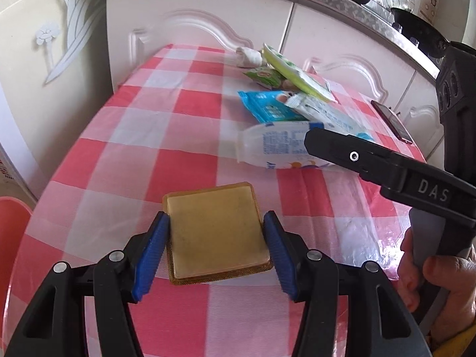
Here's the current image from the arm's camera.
How wide should I open the fingers to get around the flat square yellow-brown sachet?
Answer: 2.1 in
